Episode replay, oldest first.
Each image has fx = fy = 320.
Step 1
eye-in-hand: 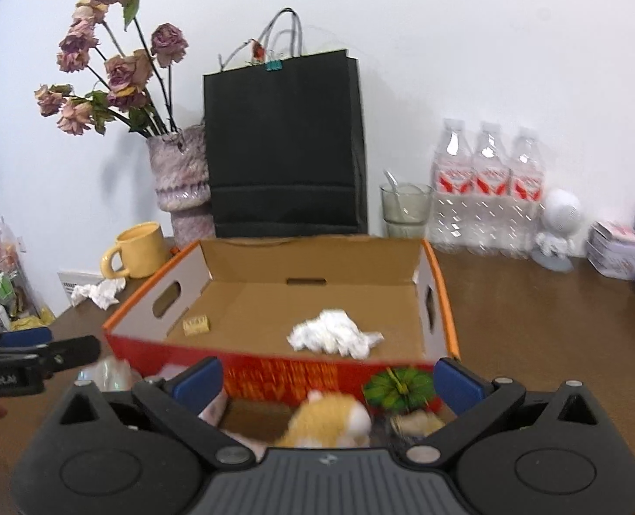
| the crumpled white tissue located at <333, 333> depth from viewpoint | 31.5 cm |
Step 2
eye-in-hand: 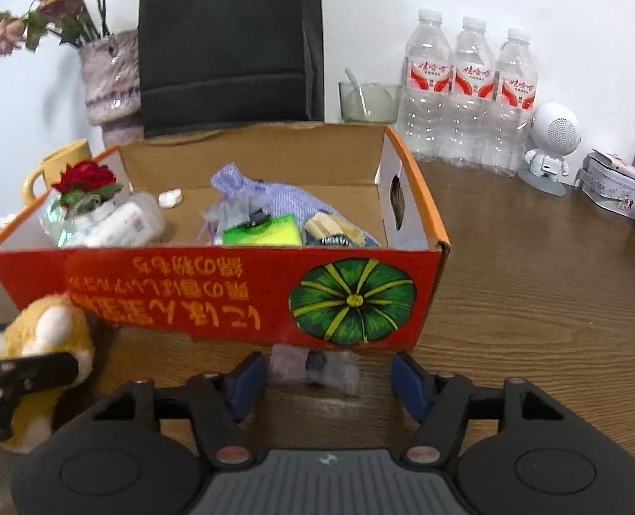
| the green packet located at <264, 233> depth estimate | 19.2 cm |
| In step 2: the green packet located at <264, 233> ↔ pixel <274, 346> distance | 6.7 cm |
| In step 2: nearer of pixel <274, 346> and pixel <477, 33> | pixel <274, 346> |
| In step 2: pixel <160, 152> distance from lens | 33.9 cm |
